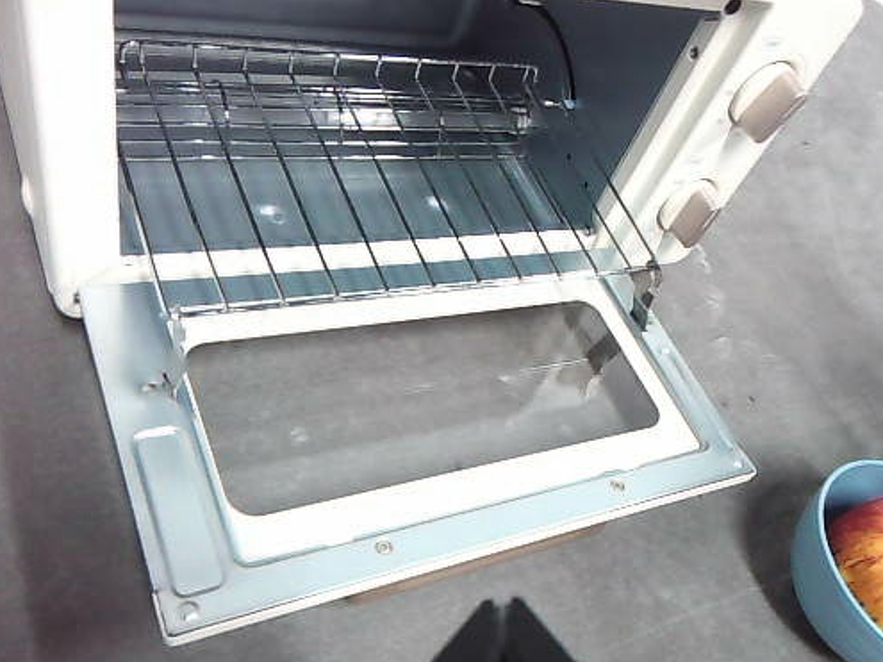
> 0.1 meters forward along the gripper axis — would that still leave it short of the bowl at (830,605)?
yes
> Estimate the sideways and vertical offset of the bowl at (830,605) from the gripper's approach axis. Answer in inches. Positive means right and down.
[6.3, 6.0]
